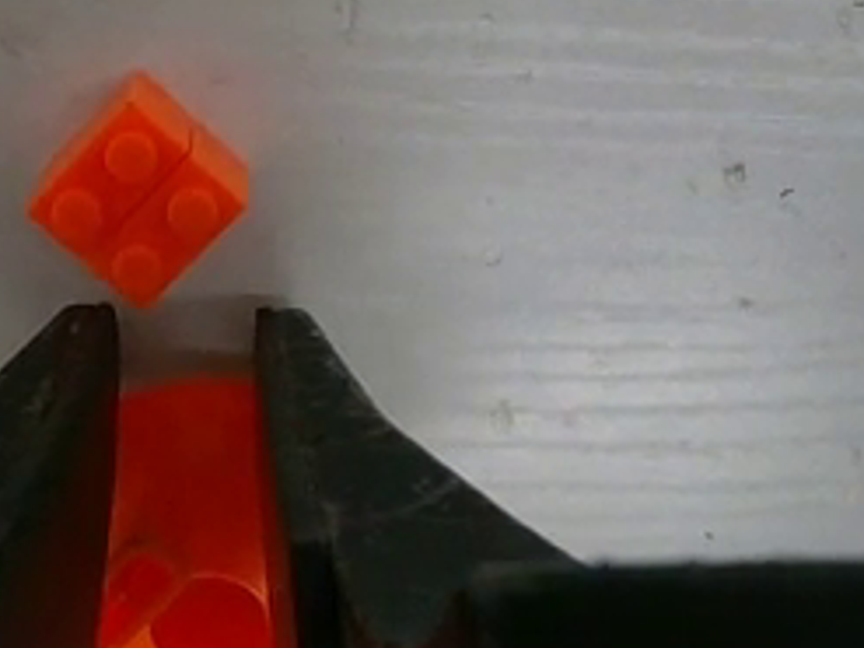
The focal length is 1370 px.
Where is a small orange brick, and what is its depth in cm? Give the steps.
Pixel: (131, 148)
Edges: (53, 237), (170, 98)
Apparent size = √((170 - 53)² + (237 - 98)²) = 182 px
True size ≈ 1.8 cm
Depth = focal length · true size / apparent size = 1370 · 1.8 / 182 = 13.5 cm
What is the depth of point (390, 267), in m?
0.149
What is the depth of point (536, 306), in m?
0.150
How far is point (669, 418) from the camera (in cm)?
15.4
